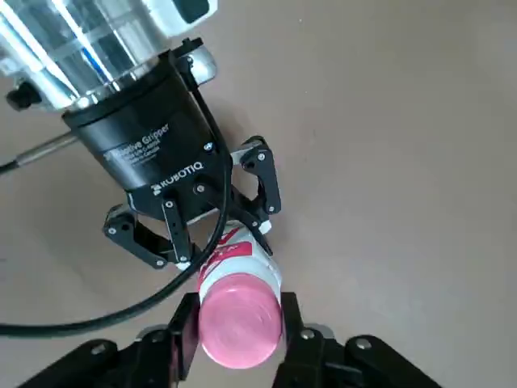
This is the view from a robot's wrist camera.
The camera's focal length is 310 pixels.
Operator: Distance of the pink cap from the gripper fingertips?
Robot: 2.3 cm
